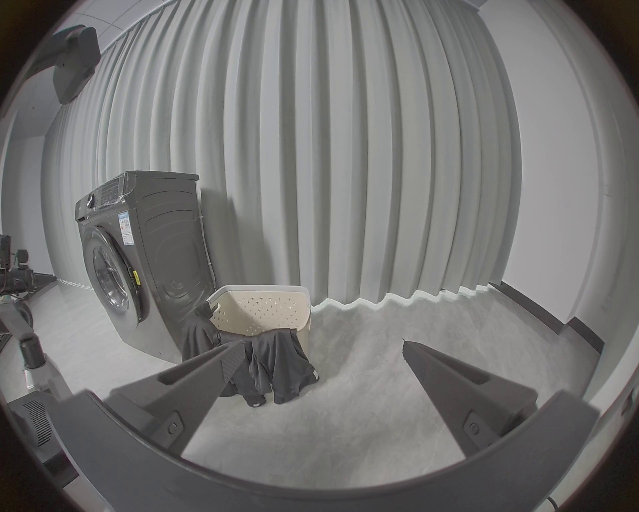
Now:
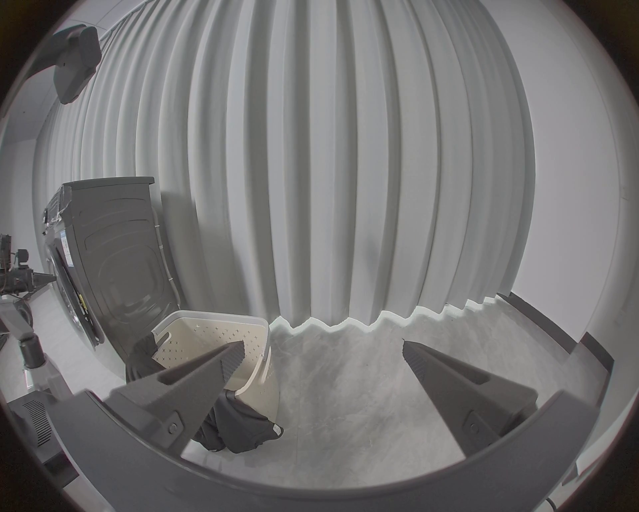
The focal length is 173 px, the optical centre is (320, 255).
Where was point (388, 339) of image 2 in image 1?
[393, 315]
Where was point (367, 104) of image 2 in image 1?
[376, 123]
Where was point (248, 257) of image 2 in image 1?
[278, 245]
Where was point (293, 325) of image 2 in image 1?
[313, 304]
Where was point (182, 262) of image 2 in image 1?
[218, 250]
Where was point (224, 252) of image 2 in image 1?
[256, 242]
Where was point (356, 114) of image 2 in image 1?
[368, 131]
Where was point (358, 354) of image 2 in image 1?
[369, 326]
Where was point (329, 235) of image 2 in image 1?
[346, 227]
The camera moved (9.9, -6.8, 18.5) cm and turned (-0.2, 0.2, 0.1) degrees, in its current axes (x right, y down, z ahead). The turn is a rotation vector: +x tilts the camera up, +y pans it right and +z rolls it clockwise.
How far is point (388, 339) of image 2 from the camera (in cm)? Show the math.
Same point in image 1: (393, 315)
Lens distortion: too large to triangulate
Estimated depth: about 81.3 cm
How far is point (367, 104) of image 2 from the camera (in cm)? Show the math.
Same point in image 1: (376, 123)
Lens distortion: too large to triangulate
Estimated depth: about 58.5 cm
